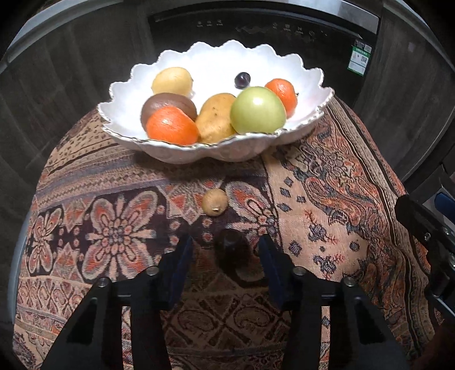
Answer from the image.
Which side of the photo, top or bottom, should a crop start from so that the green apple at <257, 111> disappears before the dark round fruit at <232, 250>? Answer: Top.
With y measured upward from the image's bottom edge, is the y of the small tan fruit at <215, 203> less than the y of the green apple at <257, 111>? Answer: Yes.
